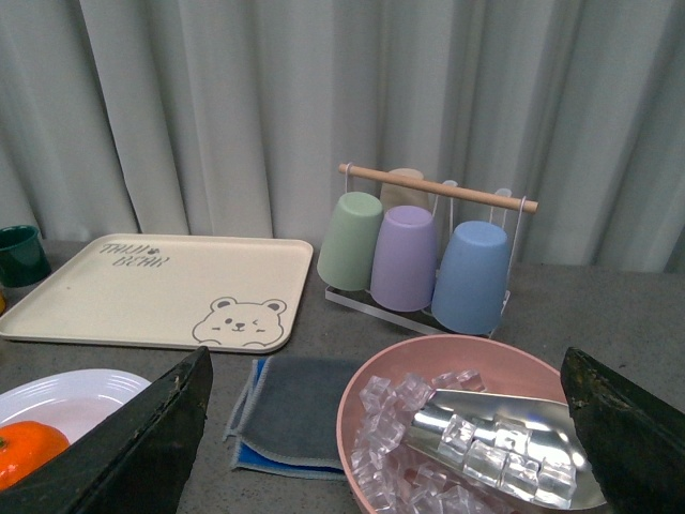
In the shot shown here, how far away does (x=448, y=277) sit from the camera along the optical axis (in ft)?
1.482

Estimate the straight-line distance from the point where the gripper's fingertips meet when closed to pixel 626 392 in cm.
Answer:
5.1

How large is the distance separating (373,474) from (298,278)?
0.371 m

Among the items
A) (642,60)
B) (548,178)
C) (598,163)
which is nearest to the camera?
(642,60)

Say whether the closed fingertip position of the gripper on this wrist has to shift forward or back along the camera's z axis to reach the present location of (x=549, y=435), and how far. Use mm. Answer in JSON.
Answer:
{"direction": "forward", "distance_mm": 199}

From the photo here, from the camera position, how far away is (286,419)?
41.5 cm

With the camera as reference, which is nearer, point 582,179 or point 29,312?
point 29,312

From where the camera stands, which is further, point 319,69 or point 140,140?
point 140,140

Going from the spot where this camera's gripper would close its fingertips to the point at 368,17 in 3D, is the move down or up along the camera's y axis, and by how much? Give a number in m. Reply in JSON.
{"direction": "up", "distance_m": 0.341}

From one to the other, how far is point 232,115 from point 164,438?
59.5cm

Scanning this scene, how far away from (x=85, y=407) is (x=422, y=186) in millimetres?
440

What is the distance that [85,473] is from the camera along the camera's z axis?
0.063 metres

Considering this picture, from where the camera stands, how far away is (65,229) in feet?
2.514

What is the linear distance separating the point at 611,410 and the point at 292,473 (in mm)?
344

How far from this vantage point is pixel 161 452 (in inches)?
3.04

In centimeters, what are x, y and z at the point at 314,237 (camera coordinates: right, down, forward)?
(-4.9, -4.2, 72.4)

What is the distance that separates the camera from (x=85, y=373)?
43.6cm

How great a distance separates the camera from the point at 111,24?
1.786 feet

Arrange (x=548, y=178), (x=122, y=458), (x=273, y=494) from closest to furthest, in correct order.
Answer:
(x=122, y=458)
(x=273, y=494)
(x=548, y=178)

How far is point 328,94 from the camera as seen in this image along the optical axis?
1.923 feet

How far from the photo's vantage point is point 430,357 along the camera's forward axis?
1.284 ft

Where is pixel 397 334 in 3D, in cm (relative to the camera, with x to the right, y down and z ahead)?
(6.9, 9.2, 54.1)

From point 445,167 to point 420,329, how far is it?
0.259 metres

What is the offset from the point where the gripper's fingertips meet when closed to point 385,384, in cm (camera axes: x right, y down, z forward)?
(2.8, 8.1, 26.1)

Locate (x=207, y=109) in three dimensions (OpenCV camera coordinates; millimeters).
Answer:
(-192, -216, 601)

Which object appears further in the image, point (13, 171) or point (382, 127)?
point (13, 171)

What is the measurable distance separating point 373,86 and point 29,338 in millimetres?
558
